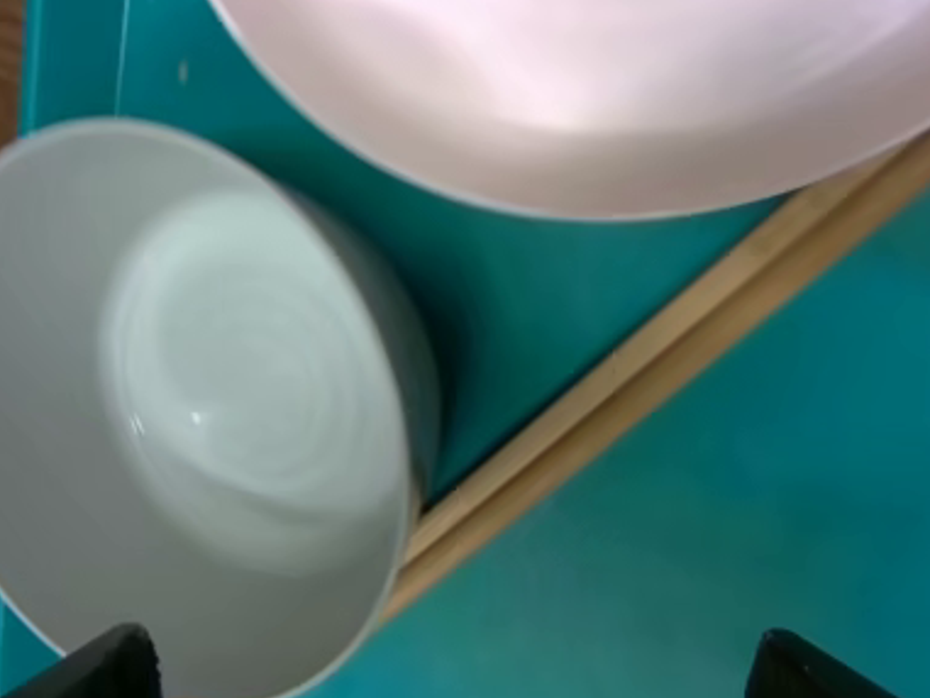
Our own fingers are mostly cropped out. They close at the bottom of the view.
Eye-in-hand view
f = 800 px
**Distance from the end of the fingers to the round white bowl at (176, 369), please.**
Estimated at 129mm.

